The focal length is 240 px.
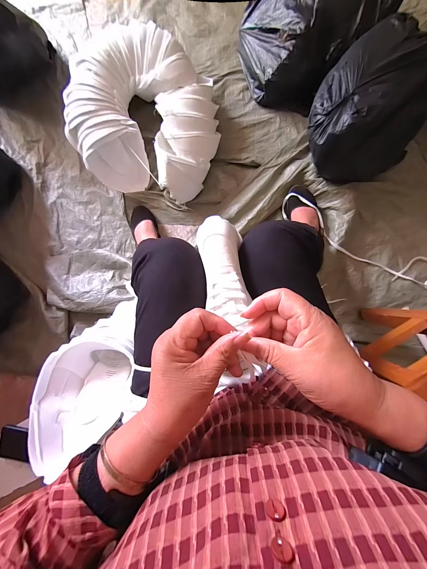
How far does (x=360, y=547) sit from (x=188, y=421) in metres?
0.137

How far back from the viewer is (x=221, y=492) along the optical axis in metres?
0.180

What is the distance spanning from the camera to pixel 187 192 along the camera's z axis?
0.788 m

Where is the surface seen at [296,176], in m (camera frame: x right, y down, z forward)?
(0.272, -0.355, 0.781)

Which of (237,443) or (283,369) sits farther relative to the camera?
(237,443)

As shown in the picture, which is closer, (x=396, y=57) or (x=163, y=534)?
(x=163, y=534)

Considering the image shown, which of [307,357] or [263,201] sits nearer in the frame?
[307,357]

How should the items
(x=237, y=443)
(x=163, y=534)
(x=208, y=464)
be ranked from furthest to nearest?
(x=237, y=443) > (x=208, y=464) > (x=163, y=534)

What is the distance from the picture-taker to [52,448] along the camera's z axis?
0.385 metres

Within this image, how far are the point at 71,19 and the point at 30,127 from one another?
460 mm

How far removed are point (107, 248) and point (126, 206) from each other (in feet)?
0.539

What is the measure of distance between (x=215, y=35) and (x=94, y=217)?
2.627 ft

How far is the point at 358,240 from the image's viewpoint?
78.4 centimetres

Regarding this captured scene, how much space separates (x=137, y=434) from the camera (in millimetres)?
215

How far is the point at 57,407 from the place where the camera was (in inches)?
16.37

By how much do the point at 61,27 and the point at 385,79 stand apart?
1183 mm

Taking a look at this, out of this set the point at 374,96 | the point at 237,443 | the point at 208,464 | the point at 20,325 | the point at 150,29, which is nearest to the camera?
the point at 208,464

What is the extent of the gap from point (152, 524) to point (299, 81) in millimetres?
1059

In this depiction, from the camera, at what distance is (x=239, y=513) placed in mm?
164

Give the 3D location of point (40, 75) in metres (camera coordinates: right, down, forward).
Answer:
(-0.623, -0.753, 0.854)

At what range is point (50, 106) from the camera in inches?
35.46

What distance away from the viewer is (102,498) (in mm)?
205

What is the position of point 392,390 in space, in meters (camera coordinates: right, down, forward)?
(0.155, 0.092, 0.206)
